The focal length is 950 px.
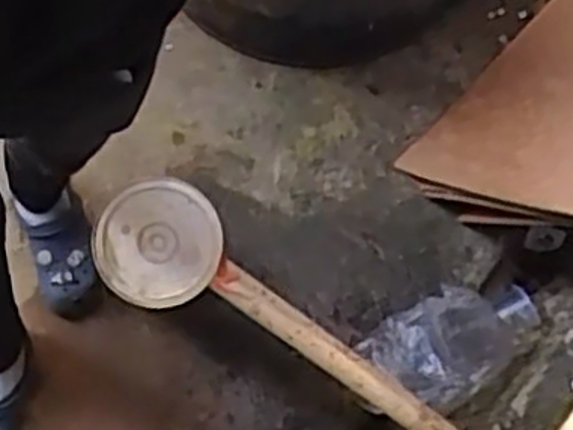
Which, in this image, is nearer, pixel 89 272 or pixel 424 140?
pixel 89 272

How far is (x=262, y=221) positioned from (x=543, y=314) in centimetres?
50.1

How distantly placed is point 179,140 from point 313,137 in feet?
0.765

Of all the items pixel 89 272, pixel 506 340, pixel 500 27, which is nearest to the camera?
pixel 89 272

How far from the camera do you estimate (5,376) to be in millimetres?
1378

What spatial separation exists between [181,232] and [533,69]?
2.476 ft

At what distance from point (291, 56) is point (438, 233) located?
0.390m

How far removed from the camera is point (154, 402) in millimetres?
1491

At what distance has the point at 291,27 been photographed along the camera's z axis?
1.616 meters

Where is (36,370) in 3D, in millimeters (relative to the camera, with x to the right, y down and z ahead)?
(-393, 246, 1476)

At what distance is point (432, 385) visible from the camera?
4.981 feet

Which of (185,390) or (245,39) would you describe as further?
(245,39)

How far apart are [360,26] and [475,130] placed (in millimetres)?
266

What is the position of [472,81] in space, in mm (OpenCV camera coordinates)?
(332, -239, 1747)

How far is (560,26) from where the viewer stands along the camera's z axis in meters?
1.750

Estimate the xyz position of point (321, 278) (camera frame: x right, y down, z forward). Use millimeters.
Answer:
(56, 105, 1588)

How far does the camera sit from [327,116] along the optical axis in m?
1.685

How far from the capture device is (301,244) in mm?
1607

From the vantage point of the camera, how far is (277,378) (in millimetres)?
1499

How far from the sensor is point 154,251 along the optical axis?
1281mm

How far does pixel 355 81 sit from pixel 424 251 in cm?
33.1

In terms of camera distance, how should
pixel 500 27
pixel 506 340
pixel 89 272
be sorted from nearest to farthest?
pixel 89 272 → pixel 506 340 → pixel 500 27
